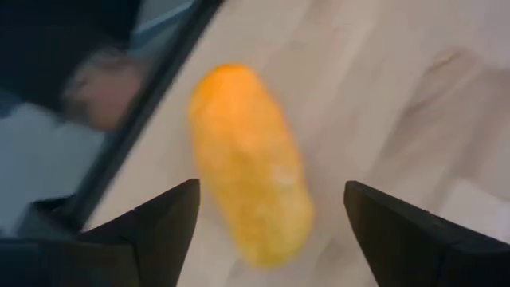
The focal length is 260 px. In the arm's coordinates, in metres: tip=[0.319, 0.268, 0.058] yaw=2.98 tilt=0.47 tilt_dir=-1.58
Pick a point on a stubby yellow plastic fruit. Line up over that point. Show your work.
Stubby yellow plastic fruit: pixel (251, 163)
Going straight down, the gripper lands at: (276, 183)
Error right in the picture ≈ -0.013 m
Error up in the picture ≈ 0.012 m
Picture right, in the arm's axes = (cos(yaw), sin(yaw)) = (cos(2.98), sin(2.98)) = (-0.987, 0.161)
Picture up, in the arm's axes = (-sin(yaw), cos(yaw)) = (-0.161, -0.987)
Move = error right * picture right + error up * picture up = -0.013 * (-0.987, 0.161) + 0.012 * (-0.161, -0.987) = (0.011, -0.014) m
Goal = tip + move = (0.319, 0.268) + (0.011, -0.014) = (0.330, 0.254) m
Length of the move = sqrt(0.011^2 + (-0.014)^2) = 0.018 m
Lined up to begin with (within 0.02 m)? 0.018 < 0.02, so yes
